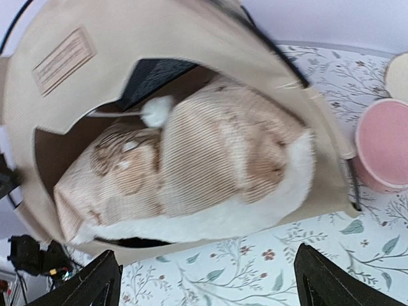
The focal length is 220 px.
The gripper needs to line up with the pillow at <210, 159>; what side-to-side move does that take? Right 0.1 inches
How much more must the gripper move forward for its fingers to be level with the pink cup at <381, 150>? Around 5.1 inches
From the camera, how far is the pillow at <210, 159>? Around 6.1 inches
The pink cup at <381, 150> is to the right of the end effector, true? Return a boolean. True
